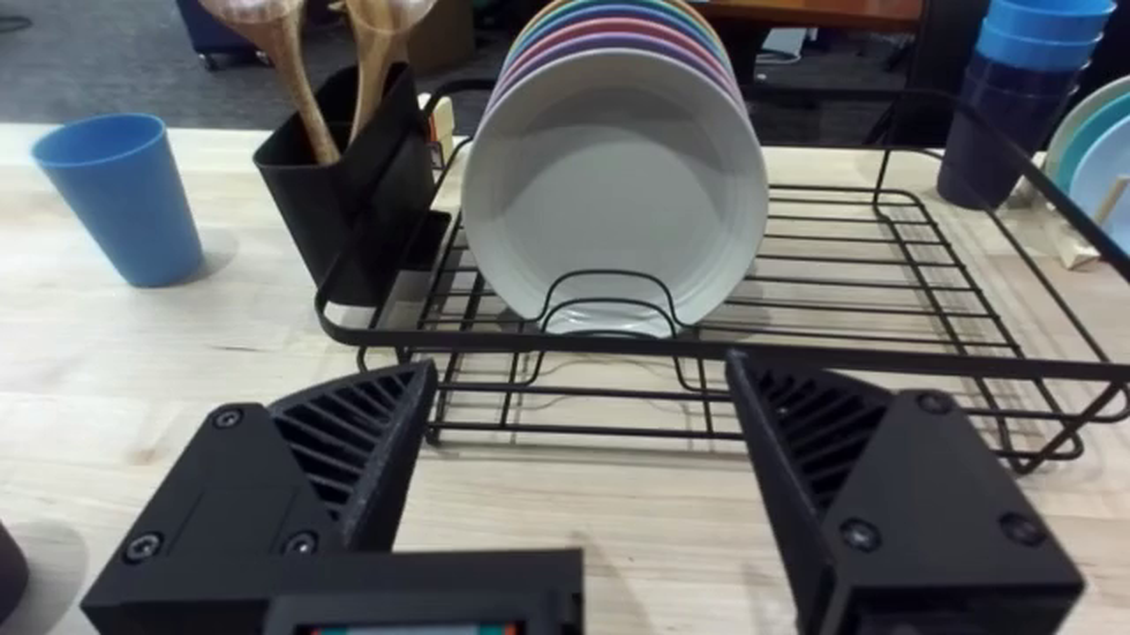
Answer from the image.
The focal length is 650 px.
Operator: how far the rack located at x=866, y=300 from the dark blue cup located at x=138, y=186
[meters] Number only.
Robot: 0.488
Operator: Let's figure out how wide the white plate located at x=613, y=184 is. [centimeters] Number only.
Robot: 17.2
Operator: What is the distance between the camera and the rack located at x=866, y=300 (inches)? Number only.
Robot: 17.6
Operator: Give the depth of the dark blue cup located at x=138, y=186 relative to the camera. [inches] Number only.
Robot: 16.3
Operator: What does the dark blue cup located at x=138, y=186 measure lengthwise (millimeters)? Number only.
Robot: 117
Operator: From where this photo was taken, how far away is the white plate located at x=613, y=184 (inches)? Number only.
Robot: 15.2
